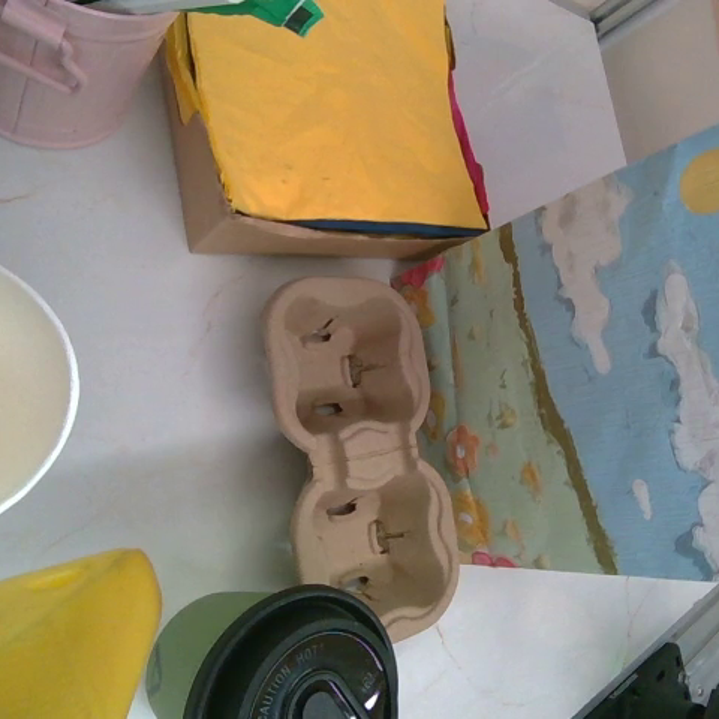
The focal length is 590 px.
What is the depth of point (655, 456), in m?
0.287
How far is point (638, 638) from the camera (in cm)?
56.2
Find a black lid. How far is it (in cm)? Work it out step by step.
Position in the image: (309, 655)
Endpoints: (208, 652), (391, 652)
Size in pixels = 391 - 208 = 183 px
Physical size ~ 7.2 cm
Depth = focal length * physical size / size in pixels = 590 * 7.2 / 183 = 23.2 cm
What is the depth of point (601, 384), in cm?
30.4
